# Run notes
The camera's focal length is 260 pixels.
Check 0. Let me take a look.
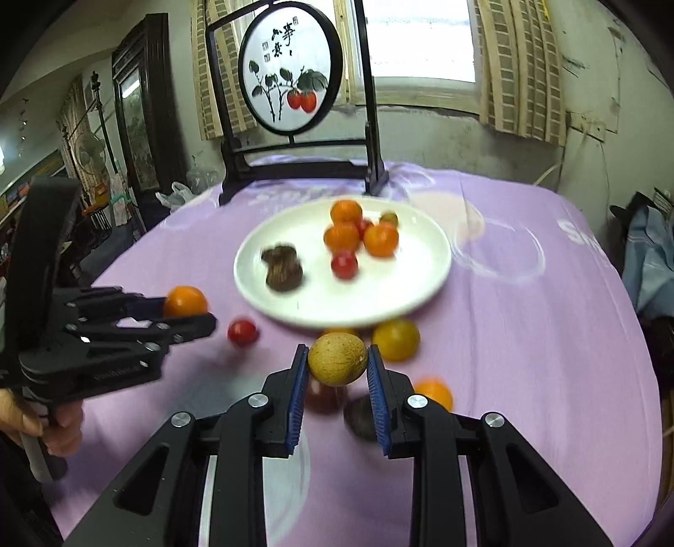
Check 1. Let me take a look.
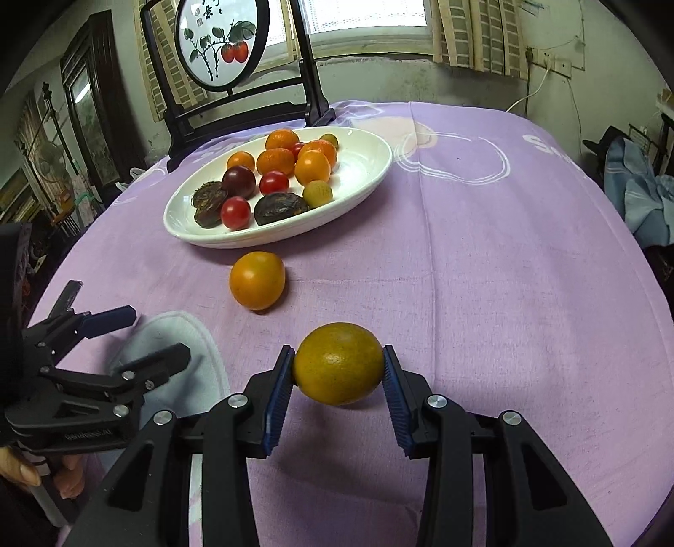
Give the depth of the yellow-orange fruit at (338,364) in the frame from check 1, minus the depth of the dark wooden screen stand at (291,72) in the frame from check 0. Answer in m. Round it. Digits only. -0.25
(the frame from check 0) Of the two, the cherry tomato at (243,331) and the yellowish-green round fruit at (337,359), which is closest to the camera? yellowish-green round fruit
